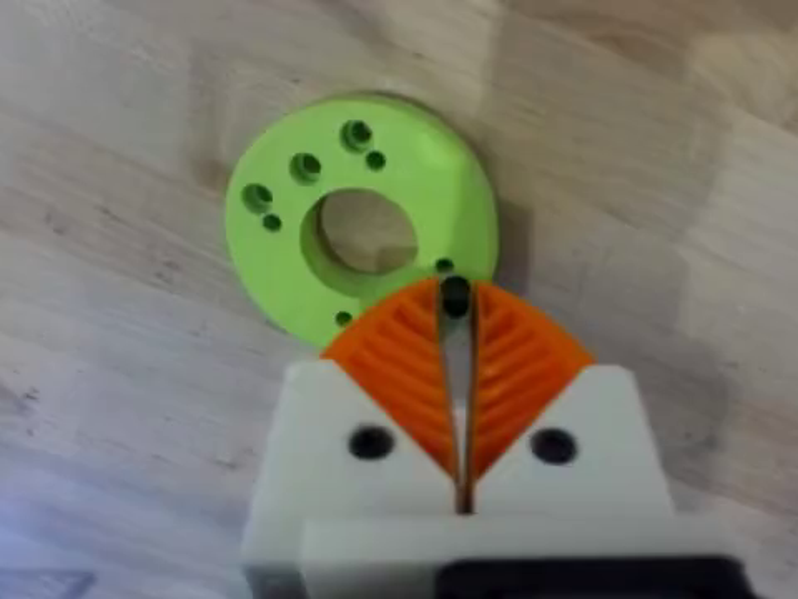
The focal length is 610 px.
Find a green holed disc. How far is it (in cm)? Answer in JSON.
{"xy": [359, 142], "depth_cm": 19.4}
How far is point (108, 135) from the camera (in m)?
0.211
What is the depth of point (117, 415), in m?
0.262
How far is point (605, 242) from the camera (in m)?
0.218
